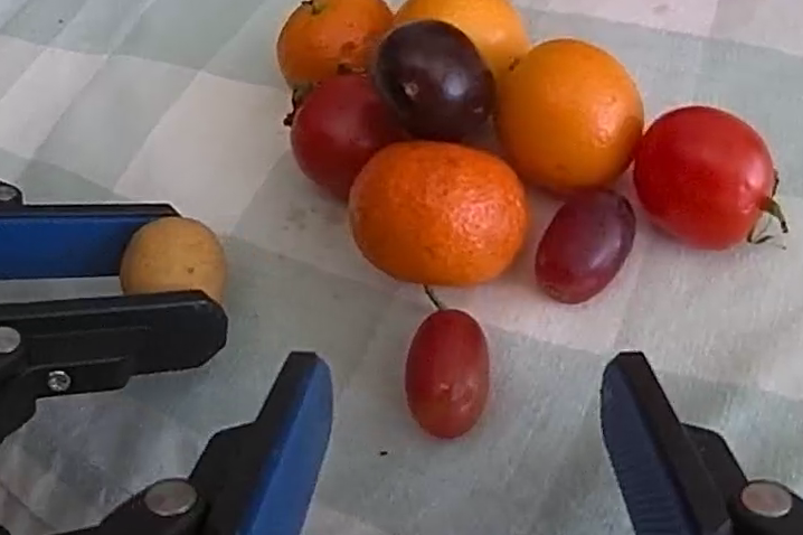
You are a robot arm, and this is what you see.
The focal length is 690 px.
To slip past the dark red grape-like fruit seen at (585, 244) without contact, should the gripper travel along the left or right part of the frame?
left
After a quarter turn counterclockwise, is the small red oblong fruit seen at (449, 349) below or above the dark red grape-like fruit seen at (585, 244)?
below
A horizontal line sweeps up the photo from the bottom edge. Which of the small red oblong fruit seen at (449, 349) or the dark red grape-like fruit seen at (585, 244) does it touch first?
the small red oblong fruit
